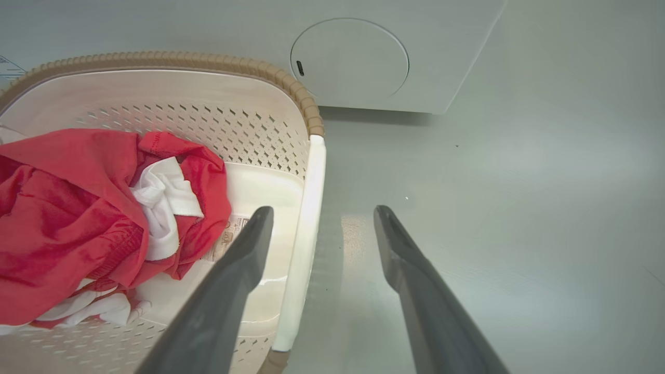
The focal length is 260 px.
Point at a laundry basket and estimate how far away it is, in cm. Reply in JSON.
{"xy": [222, 100], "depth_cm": 22.9}
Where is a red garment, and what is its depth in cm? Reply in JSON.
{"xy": [72, 218], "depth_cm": 19.4}
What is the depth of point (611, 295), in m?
0.226
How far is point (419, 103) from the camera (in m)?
0.263
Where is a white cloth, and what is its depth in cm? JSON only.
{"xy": [162, 192], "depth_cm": 22.9}
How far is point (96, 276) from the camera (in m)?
0.192
